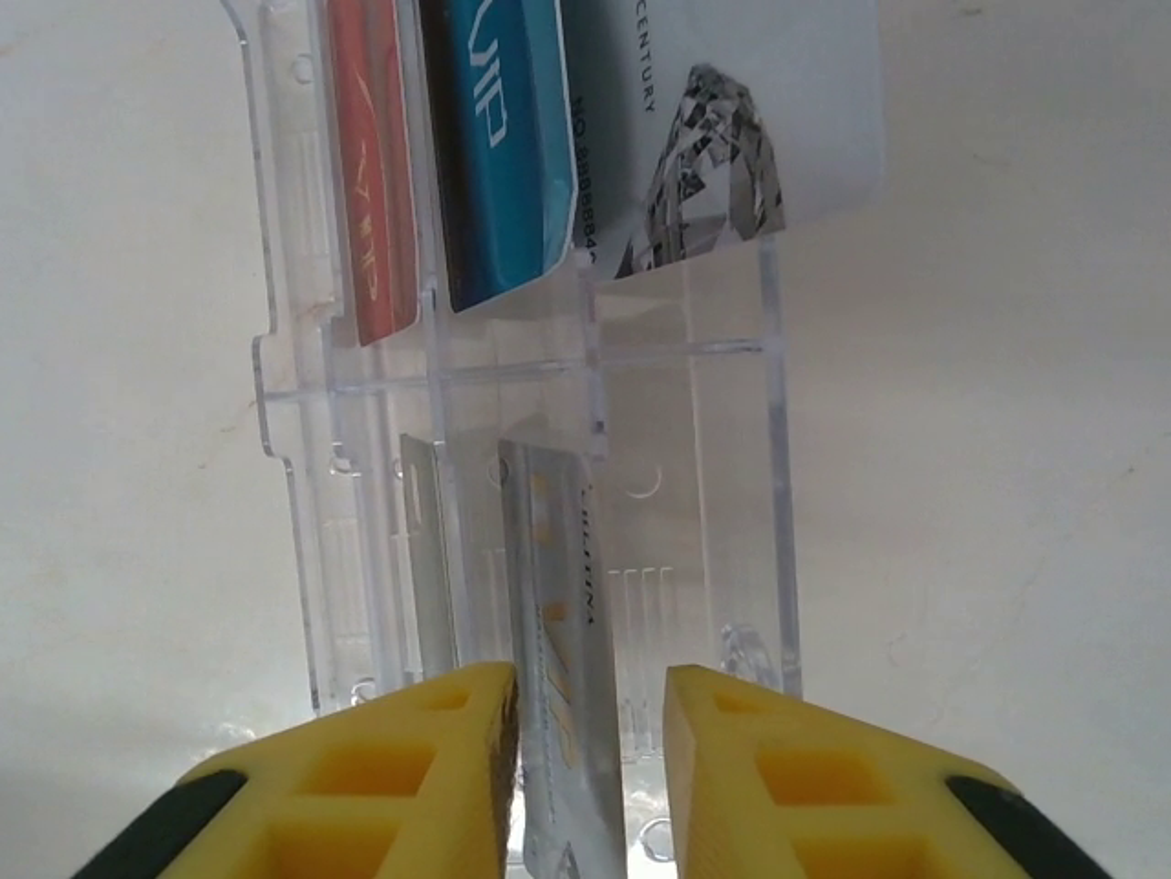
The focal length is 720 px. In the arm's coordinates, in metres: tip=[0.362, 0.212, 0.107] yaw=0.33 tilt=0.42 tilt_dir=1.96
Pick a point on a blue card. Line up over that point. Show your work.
Blue card: pixel (504, 147)
Spot straight below the gripper: (593, 675)
Gap right in the picture ≈ -0.014 m
Gap up in the picture ≈ 0.074 m
Picture right, in the arm's axes = (cos(yaw), sin(yaw)) = (cos(0.33), sin(0.33)) = (0.946, 0.324)
Picture up, in the arm's axes = (-sin(yaw), cos(yaw)) = (-0.324, 0.946)
Move = gap right × picture right + gap up × picture up = -0.014 × (0.946, 0.324) + 0.074 × (-0.324, 0.946) = (-0.037, 0.065) m
Goal = tip + move = (0.362, 0.212) + (-0.037, 0.065) = (0.325, 0.277) m
Length of the move = √((-0.037)² + 0.065²) = 0.075 m
Lined up to begin with (within 0.02 m)? 0.075 ≥ 0.02, so no
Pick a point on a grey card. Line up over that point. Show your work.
Grey card: pixel (549, 586)
Spot straight below the gripper: (593, 675)
Gap right in the picture ≈ -0.007 m
Gap up in the picture ≈ 0.011 m
Picture right, in the arm's axes = (cos(yaw), sin(yaw)) = (cos(0.33), sin(0.33)) = (0.946, 0.324)
Picture up, in the arm's axes = (-sin(yaw), cos(yaw)) = (-0.324, 0.946)
Move = gap right × picture right + gap up × picture up = -0.007 × (0.946, 0.324) + 0.011 × (-0.324, 0.946) = (-0.010, 0.008) m
Goal = tip + move = (0.362, 0.212) + (-0.010, 0.008) = (0.352, 0.220) m
Length of the move = √((-0.010)² + 0.008²) = 0.013 m
Lined up to begin with (within 0.02 m)? 0.013 < 0.02, so yes
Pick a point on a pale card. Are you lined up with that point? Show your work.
Pale card: pixel (751, 110)
Spot straight below the gripper: (593, 675)
Gap right in the picture ≈ 0.017 m
Gap up in the picture ≈ 0.070 m
Picture right, in the arm's axes = (cos(yaw), sin(yaw)) = (cos(0.33), sin(0.33)) = (0.946, 0.324)
Picture up, in the arm's axes = (-sin(yaw), cos(yaw)) = (-0.324, 0.946)
Move = gap right × picture right + gap up × picture up = 0.017 × (0.946, 0.324) + 0.070 × (-0.324, 0.946) = (-0.007, 0.072) m
Goal = tip + move = (0.362, 0.212) + (-0.007, 0.072) = (0.355, 0.284) m
Length of the move = √((-0.007)² + 0.072²) = 0.072 m
Lined up (within 0.02 m)? 0.072 ≥ 0.02, so no
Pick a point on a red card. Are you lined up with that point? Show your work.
Red card: pixel (376, 184)
Spot straight below the gripper: (593, 675)
Gap right in the picture ≈ -0.042 m
Gap up in the picture ≈ 0.079 m
Picture right, in the arm's axes = (cos(yaw), sin(yaw)) = (cos(0.33), sin(0.33)) = (0.946, 0.324)
Picture up, in the arm's axes = (-sin(yaw), cos(yaw)) = (-0.324, 0.946)
Move = gap right × picture right + gap up × picture up = -0.042 × (0.946, 0.324) + 0.079 × (-0.324, 0.946) = (-0.065, 0.061) m
Goal = tip + move = (0.362, 0.212) + (-0.065, 0.061) = (0.297, 0.273) m
Length of the move = √((-0.065)² + 0.061²) = 0.089 m
Lined up (within 0.02 m)? 0.089 ≥ 0.02, so no
